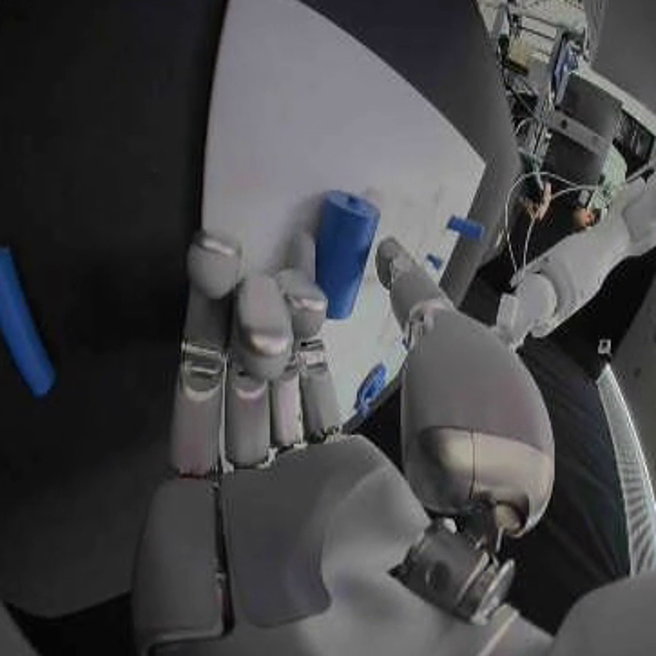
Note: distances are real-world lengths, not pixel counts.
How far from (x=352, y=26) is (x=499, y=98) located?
0.29 metres

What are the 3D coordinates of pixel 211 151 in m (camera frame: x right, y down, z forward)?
(-0.052, -0.060, 0.088)

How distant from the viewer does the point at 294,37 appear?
7.8 cm

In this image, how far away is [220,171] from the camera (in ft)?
0.31

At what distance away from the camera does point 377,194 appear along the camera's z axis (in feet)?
0.55

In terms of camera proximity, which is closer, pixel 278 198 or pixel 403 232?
pixel 278 198

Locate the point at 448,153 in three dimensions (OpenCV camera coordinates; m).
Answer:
(0.121, -0.141, 0.201)

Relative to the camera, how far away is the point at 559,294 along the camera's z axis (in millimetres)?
317

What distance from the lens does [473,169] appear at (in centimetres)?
26.4

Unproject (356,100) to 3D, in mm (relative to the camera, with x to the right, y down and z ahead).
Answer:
(15, -105, 115)

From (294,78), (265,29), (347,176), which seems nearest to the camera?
(265,29)

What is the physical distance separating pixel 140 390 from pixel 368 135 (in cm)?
19.3

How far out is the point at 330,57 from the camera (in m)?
0.09

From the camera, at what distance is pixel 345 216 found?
0.13m

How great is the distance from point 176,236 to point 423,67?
187 mm

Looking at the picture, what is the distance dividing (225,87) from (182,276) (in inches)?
3.03

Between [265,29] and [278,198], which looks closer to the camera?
[265,29]

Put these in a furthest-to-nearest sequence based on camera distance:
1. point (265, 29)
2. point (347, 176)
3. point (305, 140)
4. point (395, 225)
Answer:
point (395, 225) > point (347, 176) > point (305, 140) > point (265, 29)

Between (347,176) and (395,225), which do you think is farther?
(395,225)

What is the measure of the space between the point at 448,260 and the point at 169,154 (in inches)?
16.08

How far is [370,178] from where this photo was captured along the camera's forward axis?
155mm

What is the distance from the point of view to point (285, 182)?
0.12 meters
